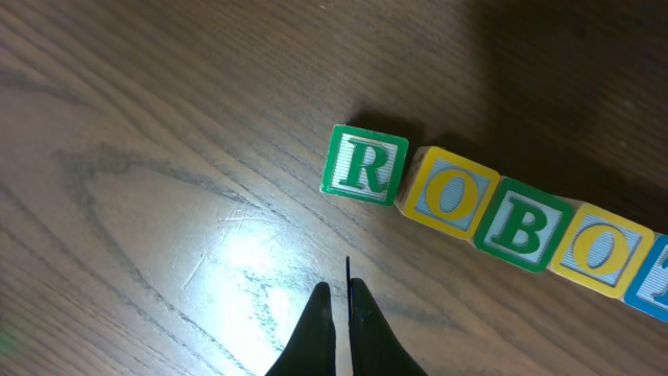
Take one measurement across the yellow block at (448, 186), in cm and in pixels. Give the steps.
Real span ≈ 2.9 cm
Edge pixels: (431, 227), (461, 157)
Apparent span = √((461 − 431)² + (227 − 157)²) = 76 px
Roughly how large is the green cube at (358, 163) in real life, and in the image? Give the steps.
Real span ≈ 3.0 cm
Edge pixels: (327, 157), (401, 173)
Apparent span = √((401 − 327)² + (173 − 157)²) = 76 px
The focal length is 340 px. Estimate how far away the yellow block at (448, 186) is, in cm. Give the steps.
Distance = focal length × real span / apparent span = 340 × 2.9 / 76 = 13.0 cm
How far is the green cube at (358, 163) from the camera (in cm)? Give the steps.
Distance = focal length × real span / apparent span = 340 × 3.0 / 76 = 13.4 cm
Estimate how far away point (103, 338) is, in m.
0.184
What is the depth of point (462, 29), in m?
0.154
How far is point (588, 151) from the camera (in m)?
0.154
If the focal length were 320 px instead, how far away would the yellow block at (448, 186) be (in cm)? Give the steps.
Distance = focal length × real span / apparent span = 320 × 2.9 / 76 = 12.2 cm
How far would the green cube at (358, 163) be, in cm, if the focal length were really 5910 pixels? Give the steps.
Distance = focal length × real span / apparent span = 5910 × 3.0 / 76 = 233.3 cm
